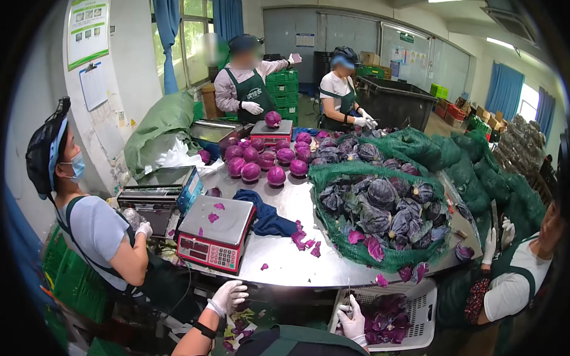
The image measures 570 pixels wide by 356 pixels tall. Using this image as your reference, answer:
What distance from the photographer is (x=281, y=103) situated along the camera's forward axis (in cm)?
296.6

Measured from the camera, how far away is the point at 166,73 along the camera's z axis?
1.775 meters

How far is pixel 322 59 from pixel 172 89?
4271 millimetres

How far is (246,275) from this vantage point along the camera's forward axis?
64.0cm

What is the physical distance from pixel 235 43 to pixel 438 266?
1.908m

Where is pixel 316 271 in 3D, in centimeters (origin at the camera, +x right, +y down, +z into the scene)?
(12.1, 36.3, 64.9)

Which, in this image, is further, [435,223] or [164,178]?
[164,178]

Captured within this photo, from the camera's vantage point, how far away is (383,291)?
2.855 ft

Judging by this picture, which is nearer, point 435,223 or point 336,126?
point 435,223

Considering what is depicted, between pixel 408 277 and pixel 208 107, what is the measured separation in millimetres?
3548

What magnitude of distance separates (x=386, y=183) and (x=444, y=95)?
5820 millimetres

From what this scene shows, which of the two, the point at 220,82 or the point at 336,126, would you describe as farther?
the point at 336,126

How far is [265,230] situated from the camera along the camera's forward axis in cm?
79.0

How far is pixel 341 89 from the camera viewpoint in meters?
1.329

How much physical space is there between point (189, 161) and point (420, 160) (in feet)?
4.726

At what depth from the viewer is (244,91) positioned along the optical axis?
1.344m

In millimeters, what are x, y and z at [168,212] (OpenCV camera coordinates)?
(-554, 167, 748)

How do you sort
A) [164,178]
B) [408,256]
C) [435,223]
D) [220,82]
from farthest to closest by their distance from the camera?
1. [220,82]
2. [164,178]
3. [435,223]
4. [408,256]

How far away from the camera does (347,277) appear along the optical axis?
2.050 feet

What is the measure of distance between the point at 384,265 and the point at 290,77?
120.11 inches

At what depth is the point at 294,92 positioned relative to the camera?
9.643 ft

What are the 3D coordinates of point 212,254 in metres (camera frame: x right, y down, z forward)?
(-0.284, 0.301, 0.647)

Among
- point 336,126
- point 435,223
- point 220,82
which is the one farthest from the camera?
point 336,126
